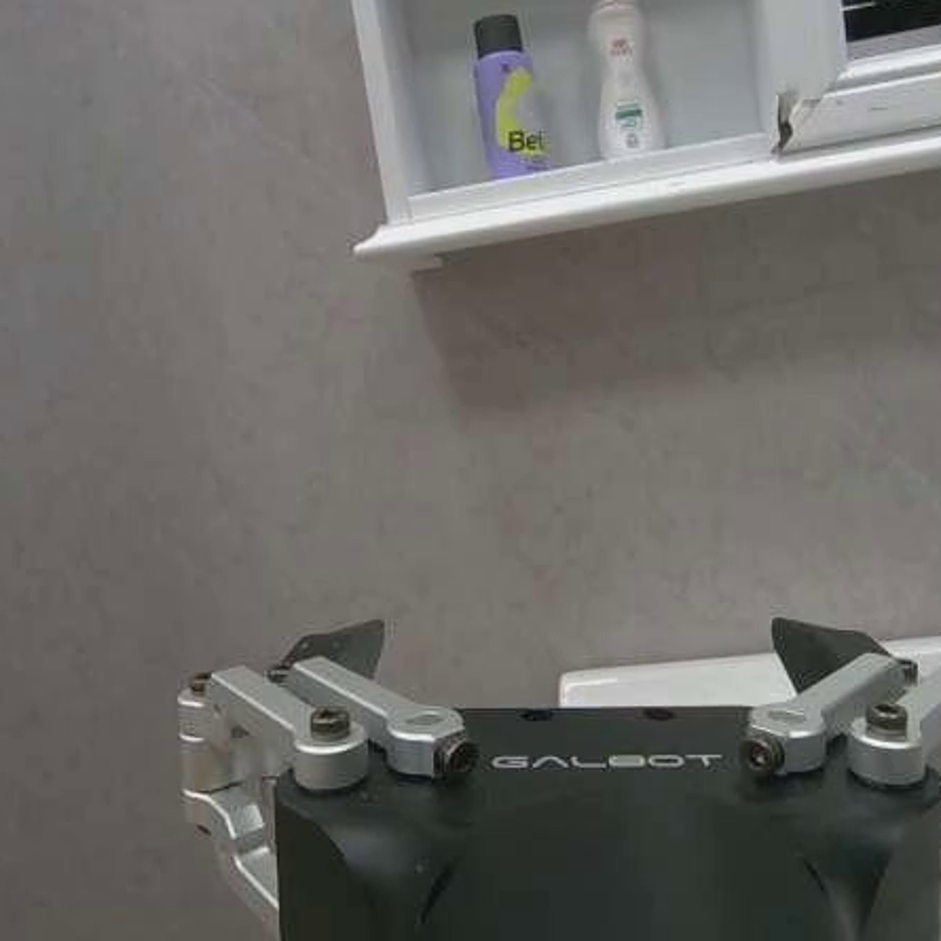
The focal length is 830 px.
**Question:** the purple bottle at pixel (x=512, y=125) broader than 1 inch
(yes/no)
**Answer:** Yes.

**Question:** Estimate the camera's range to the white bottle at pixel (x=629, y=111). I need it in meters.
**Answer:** Approx. 0.604 meters.

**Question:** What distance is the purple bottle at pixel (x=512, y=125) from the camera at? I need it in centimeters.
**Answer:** Approx. 60.0 centimeters.

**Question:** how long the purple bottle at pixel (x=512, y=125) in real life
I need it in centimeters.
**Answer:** Approx. 11.6 centimeters.

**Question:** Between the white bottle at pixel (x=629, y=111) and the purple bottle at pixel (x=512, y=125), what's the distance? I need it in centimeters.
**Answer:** Approx. 8.6 centimeters.

